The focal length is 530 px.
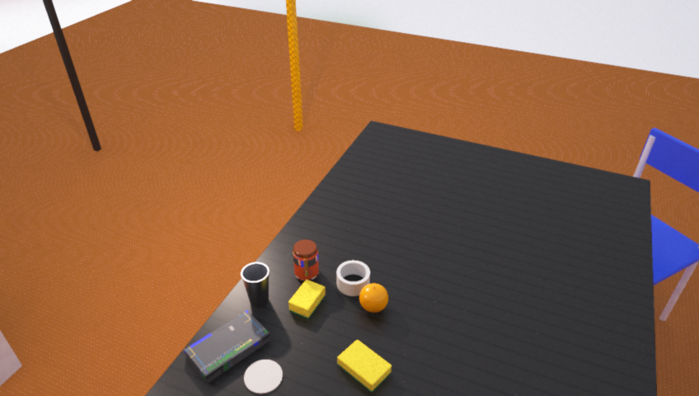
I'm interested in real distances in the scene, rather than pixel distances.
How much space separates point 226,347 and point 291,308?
204mm

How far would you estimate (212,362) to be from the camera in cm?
128.4

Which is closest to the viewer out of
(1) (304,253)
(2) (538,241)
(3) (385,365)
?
(3) (385,365)

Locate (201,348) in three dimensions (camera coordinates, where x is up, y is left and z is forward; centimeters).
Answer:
(-37.6, 37.0, 131.7)

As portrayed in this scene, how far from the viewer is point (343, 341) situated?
1.37m

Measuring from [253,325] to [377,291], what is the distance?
33.9 cm

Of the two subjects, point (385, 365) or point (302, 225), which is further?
point (302, 225)

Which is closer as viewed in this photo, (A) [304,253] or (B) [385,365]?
(B) [385,365]

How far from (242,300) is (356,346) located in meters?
0.36

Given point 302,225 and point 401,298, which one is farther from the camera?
point 302,225

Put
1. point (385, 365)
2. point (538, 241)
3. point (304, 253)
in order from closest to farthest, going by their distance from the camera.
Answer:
point (385, 365) < point (304, 253) < point (538, 241)

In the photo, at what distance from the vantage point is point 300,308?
4.650 ft

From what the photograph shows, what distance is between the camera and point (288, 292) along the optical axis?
150.5 cm

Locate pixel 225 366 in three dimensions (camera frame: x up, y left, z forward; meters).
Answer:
(-0.413, 0.304, 1.290)

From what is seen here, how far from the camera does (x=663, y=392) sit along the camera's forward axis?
2232 mm

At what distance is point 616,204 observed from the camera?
1.83 m

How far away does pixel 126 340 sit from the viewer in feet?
7.99

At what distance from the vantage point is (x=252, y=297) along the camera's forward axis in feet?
4.69

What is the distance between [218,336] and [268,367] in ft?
0.52

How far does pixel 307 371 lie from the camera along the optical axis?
4.260 feet

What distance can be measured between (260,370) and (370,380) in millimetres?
275

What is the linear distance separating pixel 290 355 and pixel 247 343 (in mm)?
113

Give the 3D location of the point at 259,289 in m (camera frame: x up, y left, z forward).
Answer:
(-0.243, 0.241, 1.405)
